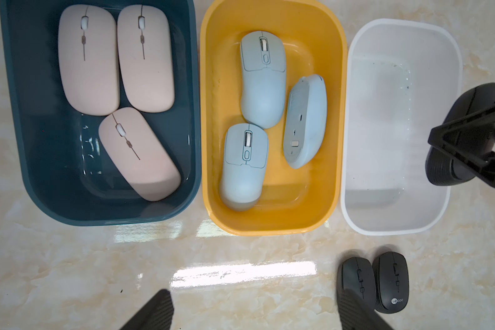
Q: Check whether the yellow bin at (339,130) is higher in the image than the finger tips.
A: Yes.
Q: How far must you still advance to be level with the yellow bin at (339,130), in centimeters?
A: Roughly 18.4 centimeters.
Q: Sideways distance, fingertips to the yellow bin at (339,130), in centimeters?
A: That's 9.5 centimeters right.
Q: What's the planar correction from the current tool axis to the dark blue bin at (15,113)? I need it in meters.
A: It's 0.221 meters left and 0.055 meters up in the gripper's frame.
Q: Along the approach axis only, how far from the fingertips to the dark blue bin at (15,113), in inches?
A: That'd be 5.3 inches.
